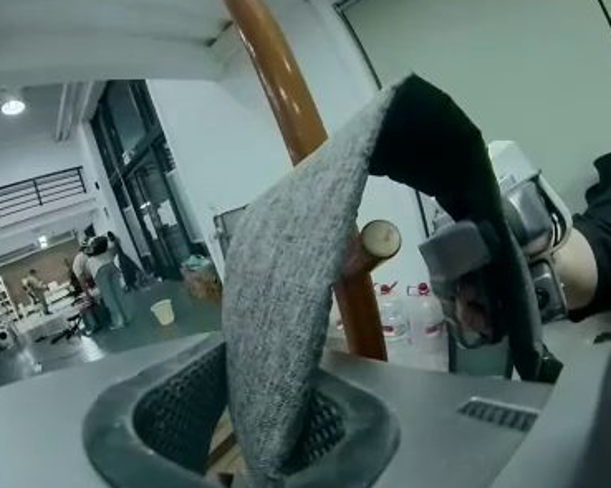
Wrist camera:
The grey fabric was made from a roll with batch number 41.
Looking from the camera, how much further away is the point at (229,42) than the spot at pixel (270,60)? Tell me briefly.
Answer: Around 156 centimeters, I think.
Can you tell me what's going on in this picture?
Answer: A piece of grey fabric with a dark underside is draped over a dark mesh-sided basket, with a brown wooden post behind it, a device on someone's arm at the right, and people in a large indoor space in the background.
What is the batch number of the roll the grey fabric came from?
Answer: 41
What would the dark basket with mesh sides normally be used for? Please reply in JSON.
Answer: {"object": "basket", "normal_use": "holding or storing items"}
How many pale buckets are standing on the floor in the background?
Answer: One
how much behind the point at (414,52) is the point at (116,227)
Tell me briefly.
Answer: 284 centimeters, approximately.
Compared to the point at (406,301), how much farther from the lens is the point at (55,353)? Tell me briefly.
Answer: Roughly 43 centimeters farther from the camera.
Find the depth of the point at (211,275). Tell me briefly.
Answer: About 316 centimeters.
